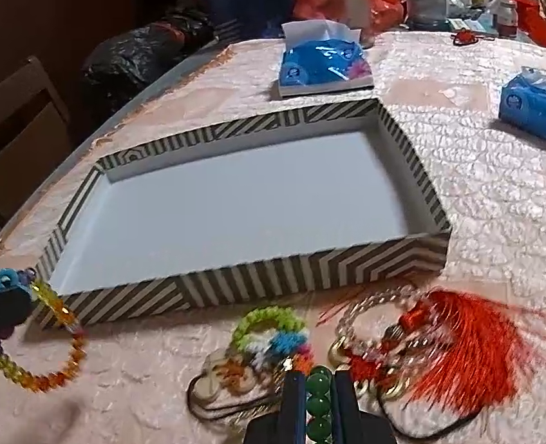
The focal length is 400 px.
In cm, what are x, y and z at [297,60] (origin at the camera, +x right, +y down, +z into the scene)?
(3.1, -23.3, 53.7)

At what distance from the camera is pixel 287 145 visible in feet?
1.398

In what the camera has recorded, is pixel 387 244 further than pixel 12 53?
No

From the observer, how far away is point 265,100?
1.826 feet

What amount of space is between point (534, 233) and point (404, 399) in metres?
0.178

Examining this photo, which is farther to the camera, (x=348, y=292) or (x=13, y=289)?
(x=348, y=292)

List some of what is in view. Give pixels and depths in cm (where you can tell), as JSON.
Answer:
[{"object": "red tassel", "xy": [465, 341], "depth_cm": 20.7}, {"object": "striped tray", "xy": [241, 276], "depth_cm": 25.2}, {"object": "green bead bracelet", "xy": [319, 424]}, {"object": "multicoloured bead bracelet", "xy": [44, 341]}]

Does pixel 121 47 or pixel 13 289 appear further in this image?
pixel 121 47

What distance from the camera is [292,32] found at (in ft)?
1.755

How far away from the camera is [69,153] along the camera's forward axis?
965 mm

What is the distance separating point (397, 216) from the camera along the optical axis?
1.002ft

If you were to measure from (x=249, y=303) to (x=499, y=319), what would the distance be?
0.167 m

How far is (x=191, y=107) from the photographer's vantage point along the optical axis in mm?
596

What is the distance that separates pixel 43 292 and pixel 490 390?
0.246 metres

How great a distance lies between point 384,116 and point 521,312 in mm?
240

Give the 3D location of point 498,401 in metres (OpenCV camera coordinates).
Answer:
(0.122, 0.094, 0.175)

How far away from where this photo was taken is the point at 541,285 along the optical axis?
0.227 meters

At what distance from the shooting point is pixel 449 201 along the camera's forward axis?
0.314 m
